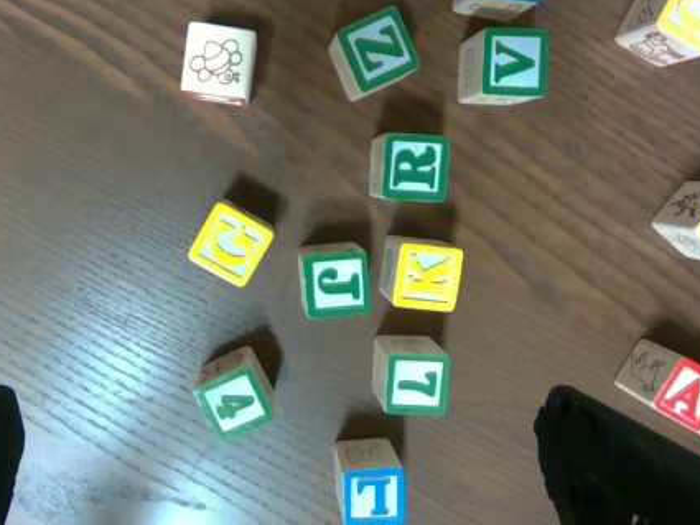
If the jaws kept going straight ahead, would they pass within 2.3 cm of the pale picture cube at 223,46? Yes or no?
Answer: No.
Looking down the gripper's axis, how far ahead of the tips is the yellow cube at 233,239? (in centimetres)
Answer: 14.8 cm in the pointing direction.
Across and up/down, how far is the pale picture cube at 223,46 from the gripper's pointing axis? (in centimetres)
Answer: It's 2.3 cm to the left and 4.1 cm up.
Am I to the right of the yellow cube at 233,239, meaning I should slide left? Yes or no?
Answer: Yes.
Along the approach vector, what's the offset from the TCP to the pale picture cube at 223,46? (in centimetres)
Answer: About 17.7 cm, forward only.
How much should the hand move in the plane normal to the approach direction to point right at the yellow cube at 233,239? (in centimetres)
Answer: The sideways and vertical offset from the gripper's axis to the yellow cube at 233,239 is 1.9 cm to the left and 4.0 cm down.
